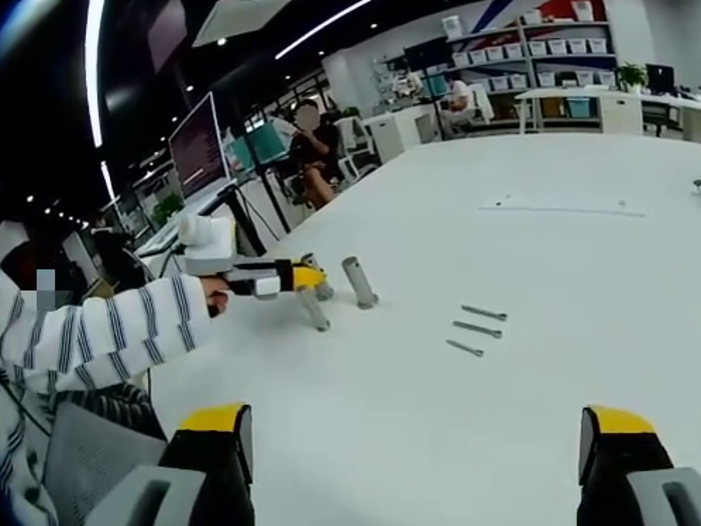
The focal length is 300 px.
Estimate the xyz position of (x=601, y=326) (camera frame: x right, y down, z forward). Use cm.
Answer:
(22.6, 5.6, 19.6)

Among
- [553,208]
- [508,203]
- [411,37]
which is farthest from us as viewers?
[411,37]

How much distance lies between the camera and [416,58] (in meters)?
3.258

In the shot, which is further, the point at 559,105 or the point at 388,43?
the point at 388,43

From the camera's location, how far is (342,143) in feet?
8.189

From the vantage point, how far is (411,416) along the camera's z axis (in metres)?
0.219

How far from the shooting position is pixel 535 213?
39.9 cm

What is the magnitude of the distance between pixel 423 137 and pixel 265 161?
102.51 inches

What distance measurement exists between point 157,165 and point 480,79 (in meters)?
6.133

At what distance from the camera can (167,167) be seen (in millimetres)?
4786

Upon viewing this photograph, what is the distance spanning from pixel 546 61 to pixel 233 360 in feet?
17.812

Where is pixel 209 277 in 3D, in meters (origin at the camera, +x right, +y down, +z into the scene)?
(-0.176, 0.015, 0.340)

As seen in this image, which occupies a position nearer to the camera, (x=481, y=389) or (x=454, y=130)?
(x=481, y=389)

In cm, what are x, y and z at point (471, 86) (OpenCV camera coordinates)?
(169.3, -270.4, 366.6)

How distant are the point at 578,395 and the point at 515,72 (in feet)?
17.937

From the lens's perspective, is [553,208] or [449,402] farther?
[553,208]

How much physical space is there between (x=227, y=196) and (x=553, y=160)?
78.1 cm

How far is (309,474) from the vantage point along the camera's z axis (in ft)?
0.673

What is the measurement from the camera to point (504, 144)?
2.559ft

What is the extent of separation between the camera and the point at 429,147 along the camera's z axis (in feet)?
3.426

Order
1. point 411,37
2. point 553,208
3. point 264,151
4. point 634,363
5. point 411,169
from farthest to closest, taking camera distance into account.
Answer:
point 411,37 → point 264,151 → point 411,169 → point 553,208 → point 634,363

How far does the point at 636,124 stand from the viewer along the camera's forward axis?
139.5cm

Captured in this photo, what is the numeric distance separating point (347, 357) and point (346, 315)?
0.074 metres
